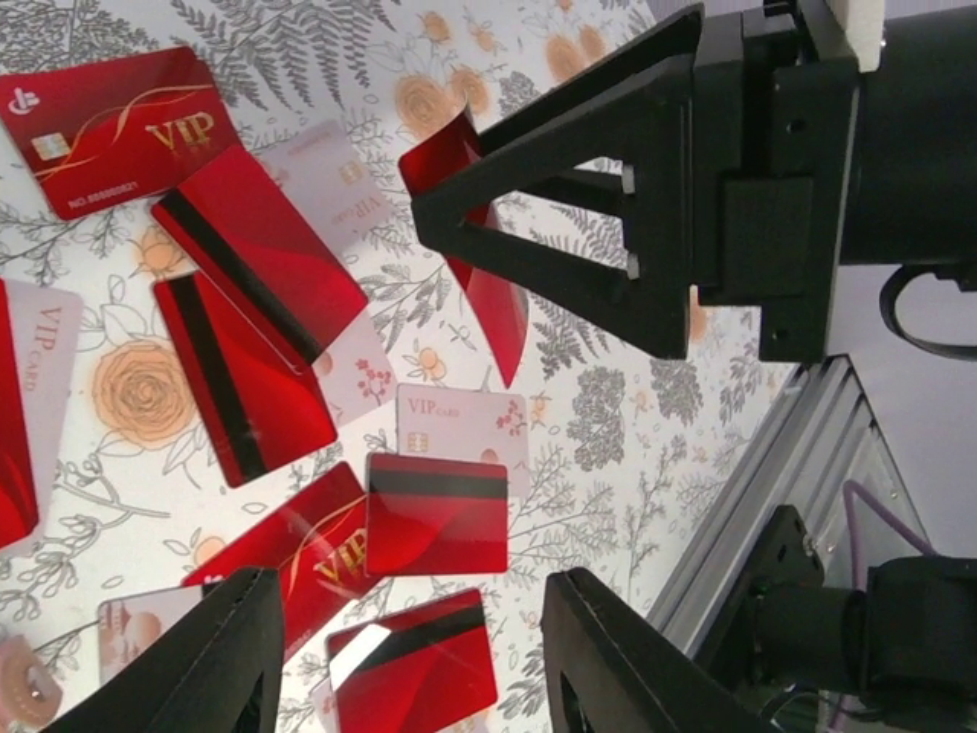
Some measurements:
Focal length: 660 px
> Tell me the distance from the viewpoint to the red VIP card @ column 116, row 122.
255 millimetres
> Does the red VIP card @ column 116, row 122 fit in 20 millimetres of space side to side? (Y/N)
N
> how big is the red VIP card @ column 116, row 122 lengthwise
84 millimetres
